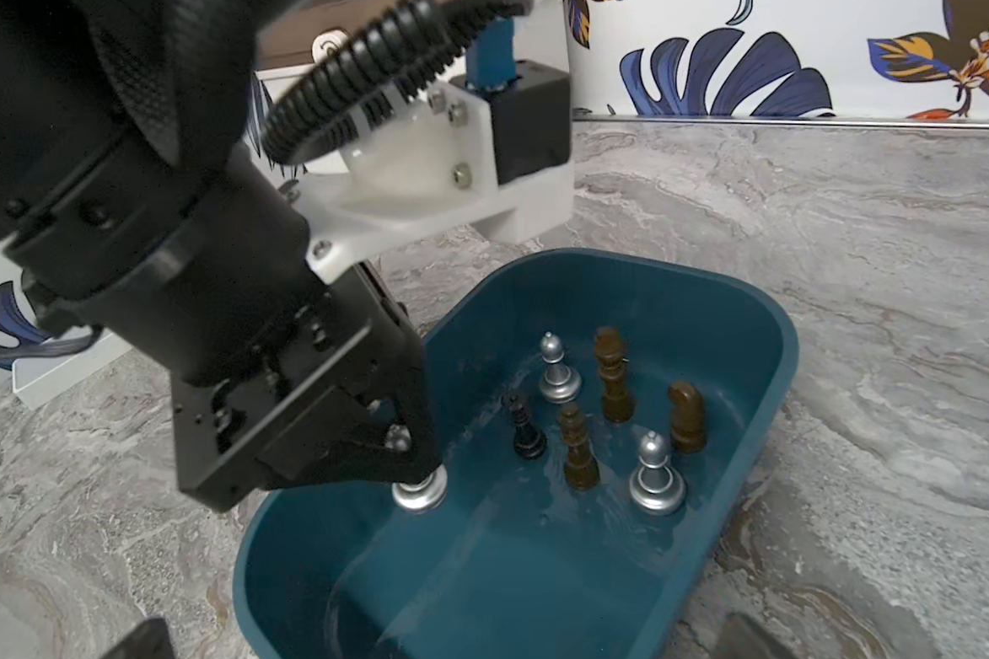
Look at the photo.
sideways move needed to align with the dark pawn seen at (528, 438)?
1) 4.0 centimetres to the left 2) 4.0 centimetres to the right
2
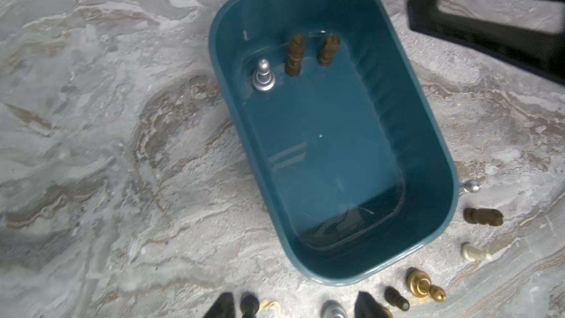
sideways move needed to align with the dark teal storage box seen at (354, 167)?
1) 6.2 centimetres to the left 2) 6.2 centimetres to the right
2
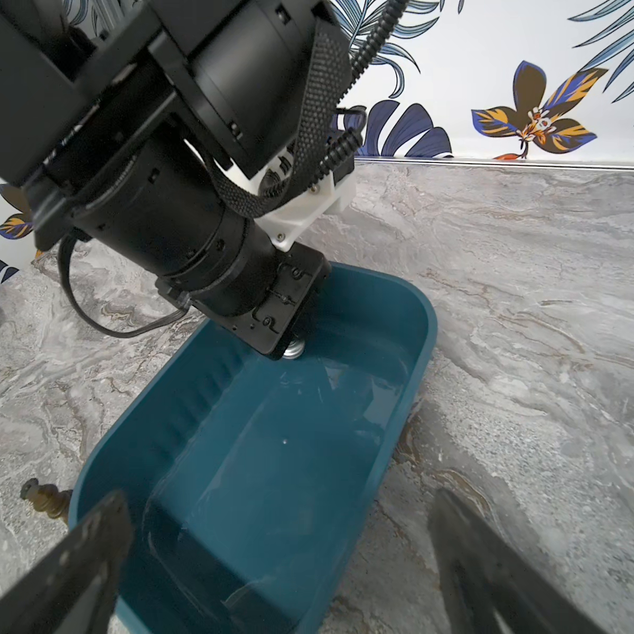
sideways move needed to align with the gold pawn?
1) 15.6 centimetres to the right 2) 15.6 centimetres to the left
2
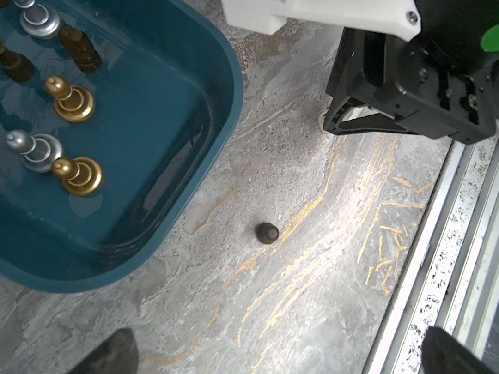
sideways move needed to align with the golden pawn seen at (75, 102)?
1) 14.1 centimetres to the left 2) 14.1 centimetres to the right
1
